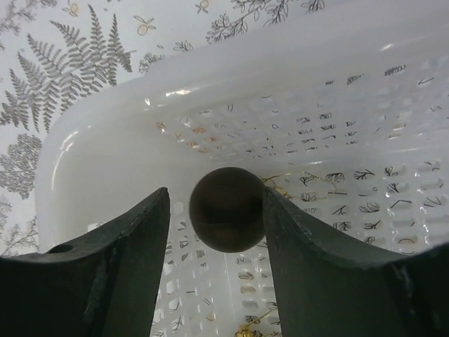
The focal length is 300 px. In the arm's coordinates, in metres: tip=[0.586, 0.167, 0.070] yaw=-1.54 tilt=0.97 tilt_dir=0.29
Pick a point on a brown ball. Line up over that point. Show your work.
Brown ball: at (225, 202)
Where the gripper would land: (214, 196)
Gap right in the image ≈ 0.006 m
Gap up in the image ≈ -0.002 m
Image right, in the arm's axes = (cos(yaw), sin(yaw)) = (cos(-1.54), sin(-1.54)) = (0.031, -1.000)
Image up, in the arm's axes = (-sin(yaw), cos(yaw)) = (1.000, 0.031)
Move = gap right × image right + gap up × image up = 0.006 × (0.031, -1.000) + (-0.002) × (1.000, 0.031) = (-0.002, -0.006) m
Target = tip + move = (0.586, 0.167) + (-0.002, -0.006) = (0.584, 0.161) m
Length of the move = √((-0.002)² + (-0.006)²) = 0.006 m
Lined up already (within 0.02 m)? 0.006 < 0.02, so yes
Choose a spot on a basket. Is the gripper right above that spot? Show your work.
Basket: at (338, 145)
Where the gripper would land: (214, 196)
Gap right in the image ≈ 0.060 m
Gap up in the image ≈ 0.027 m
Image right, in the arm's axes = (cos(yaw), sin(yaw)) = (cos(-1.54), sin(-1.54)) = (0.031, -1.000)
Image up, in the arm's axes = (-sin(yaw), cos(yaw)) = (1.000, 0.031)
Move = gap right × image right + gap up × image up = 0.060 × (0.031, -1.000) + 0.027 × (1.000, 0.031) = (0.029, -0.059) m
Target = tip + move = (0.586, 0.167) + (0.029, -0.059) = (0.615, 0.108) m
Length of the move = √(0.029² + (-0.059)²) = 0.066 m
Lined up (within 0.02 m)? 0.066 ≥ 0.02, so no
